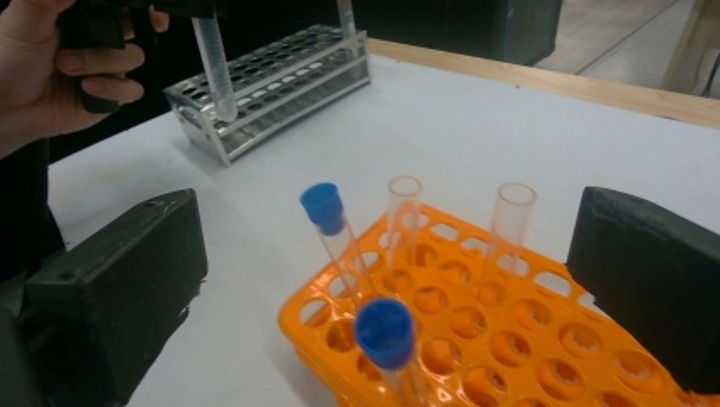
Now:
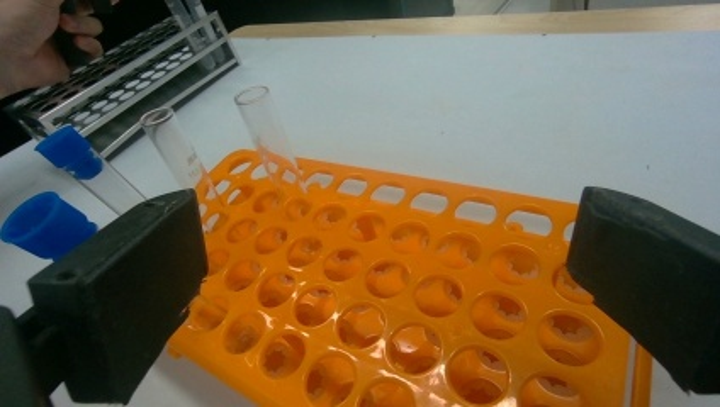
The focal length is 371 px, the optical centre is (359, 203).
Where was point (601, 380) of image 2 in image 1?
out of view
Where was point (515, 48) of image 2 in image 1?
[690, 141]
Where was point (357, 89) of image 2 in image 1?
[502, 144]
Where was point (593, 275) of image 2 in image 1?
on the gripper
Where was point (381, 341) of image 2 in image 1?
out of view
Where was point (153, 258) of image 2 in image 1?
on the gripper
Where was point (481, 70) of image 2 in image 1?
[648, 159]
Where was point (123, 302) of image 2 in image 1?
on the gripper
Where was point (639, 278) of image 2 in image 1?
on the gripper
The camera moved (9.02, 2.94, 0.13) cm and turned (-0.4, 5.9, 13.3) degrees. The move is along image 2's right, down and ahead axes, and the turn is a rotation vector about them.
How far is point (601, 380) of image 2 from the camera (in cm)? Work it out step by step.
In image 1: out of view, so can't triangulate
Depth ≈ 10.7 cm
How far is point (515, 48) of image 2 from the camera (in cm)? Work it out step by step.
In image 1: (690, 141)
Lens distortion: small
Corrected for the turn = (690, 141) rotated by (0.4, -5.9, -13.3) degrees = (607, 79)
Shift in x = 607 − 515 = 92 px
Pixels from centre = 607 − 359 = 248 px
Depth = (focal length × move right − pixels from centre × move ahead) / shift = (371 × 9.02 − 248 × 0.13) / 92 = (3346.42 − 32.24) / 92 = 3314.18 / 92 = 36.0 cm
